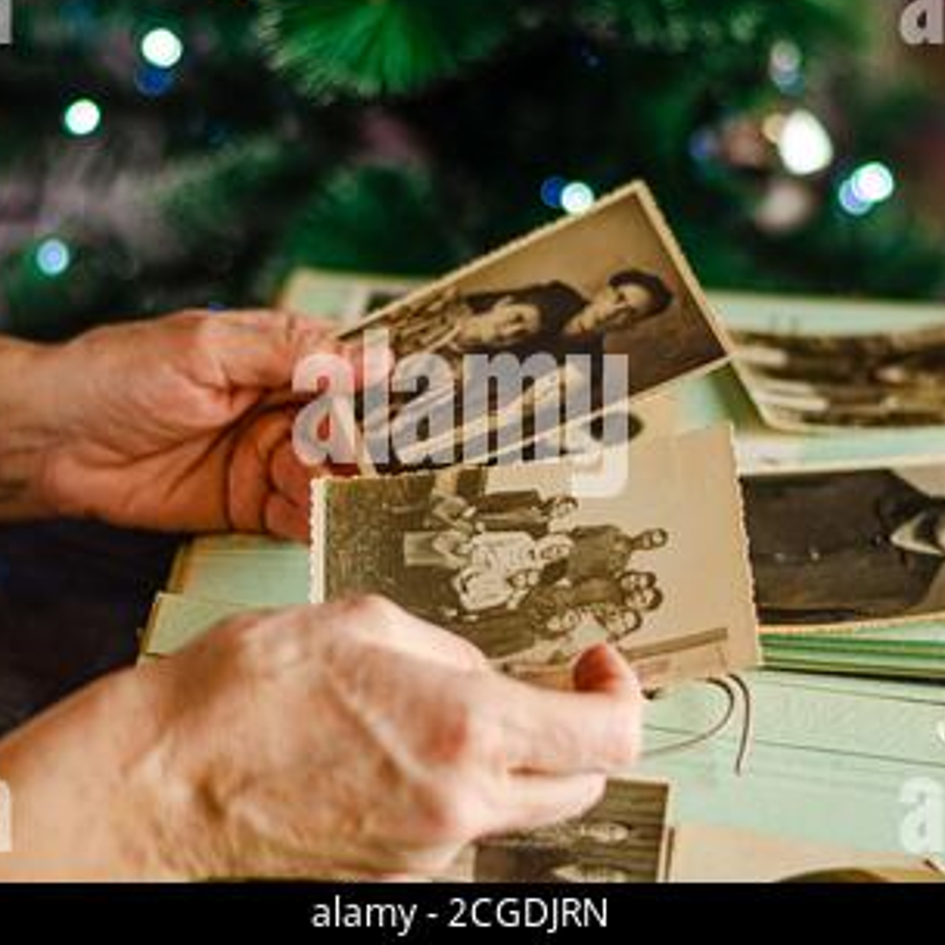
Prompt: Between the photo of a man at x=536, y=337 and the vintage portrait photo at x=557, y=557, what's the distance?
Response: 10.4 cm

